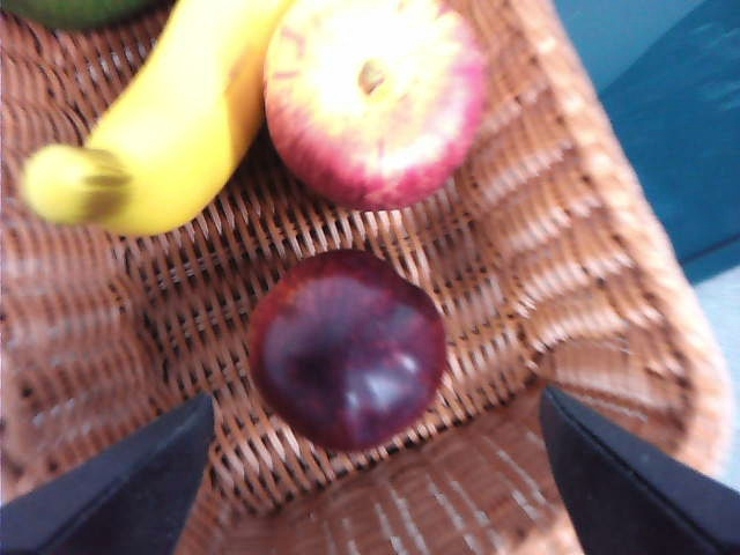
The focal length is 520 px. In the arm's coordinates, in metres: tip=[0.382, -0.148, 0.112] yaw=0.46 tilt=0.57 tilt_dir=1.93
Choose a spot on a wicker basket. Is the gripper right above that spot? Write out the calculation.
Wicker basket: at (601, 265)
Where the gripper would land: (379, 402)
Gap right in the picture ~ 0.073 m
Gap up in the picture ~ 0.042 m
Picture right, in the arm's axes = (cos(yaw), sin(yaw)) = (cos(0.46), sin(0.46)) = (0.896, 0.444)
Picture up, in the arm's axes = (-sin(yaw), cos(yaw)) = (-0.444, 0.896)
Move = gap right * picture right + gap up * picture up = 0.073 * (0.896, 0.444) + 0.042 * (-0.444, 0.896) = (0.047, 0.070) m
New position = tip + move = (0.382, -0.148) + (0.047, 0.070) = (0.429, -0.078) m
Length of the move = sqrt(0.047**2 + 0.070**2) = 0.084 m
Lined up (within 0.02 m)? 0.084 >= 0.02, so no
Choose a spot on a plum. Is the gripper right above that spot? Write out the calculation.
Plum: at (346, 348)
Where the gripper would land: (379, 402)
Gap right in the picture ~ -0.009 m
Gap up in the picture ~ 0.014 m
Picture right, in the arm's axes = (cos(yaw), sin(yaw)) = (cos(0.46), sin(0.46)) = (0.896, 0.444)
Picture up, in the arm's axes = (-sin(yaw), cos(yaw)) = (-0.444, 0.896)
Move = gap right * picture right + gap up * picture up = -0.009 * (0.896, 0.444) + 0.014 * (-0.444, 0.896) = (-0.014, 0.009) m
New position = tip + move = (0.382, -0.148) + (-0.014, 0.009) = (0.368, -0.139) m
Length of the move = sqrt((-0.014)**2 + 0.009**2) = 0.017 m
Lined up (within 0.02 m)? 0.017 < 0.02, so yes
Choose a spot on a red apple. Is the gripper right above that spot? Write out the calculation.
Red apple: at (372, 97)
Where the gripper would land: (379, 402)
Gap right in the picture ~ -0.002 m
Gap up in the picture ~ 0.084 m
Picture right, in the arm's axes = (cos(yaw), sin(yaw)) = (cos(0.46), sin(0.46)) = (0.896, 0.444)
Picture up, in the arm's axes = (-sin(yaw), cos(yaw)) = (-0.444, 0.896)
Move = gap right * picture right + gap up * picture up = -0.002 * (0.896, 0.444) + 0.084 * (-0.444, 0.896) = (-0.039, 0.074) m
New position = tip + move = (0.382, -0.148) + (-0.039, 0.074) = (0.343, -0.074) m
Length of the move = sqrt((-0.039)**2 + 0.074**2) = 0.084 m
Lined up (within 0.02 m)? 0.084 >= 0.02, so no
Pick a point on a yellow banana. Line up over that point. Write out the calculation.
Yellow banana: at (162, 128)
Where the gripper would land: (379, 402)
Gap right in the picture ~ -0.059 m
Gap up in the picture ~ 0.073 m
Picture right, in the arm's axes = (cos(yaw), sin(yaw)) = (cos(0.46), sin(0.46)) = (0.896, 0.444)
Picture up, in the arm's axes = (-sin(yaw), cos(yaw)) = (-0.444, 0.896)
Move = gap right * picture right + gap up * picture up = -0.059 * (0.896, 0.444) + 0.073 * (-0.444, 0.896) = (-0.085, 0.039) m
New position = tip + move = (0.382, -0.148) + (-0.085, 0.039) = (0.297, -0.109) m
Length of the move = sqrt((-0.085)**2 + 0.039**2) = 0.094 m
Lined up before moving (within 0.02 m)? 0.094 >= 0.02, so no
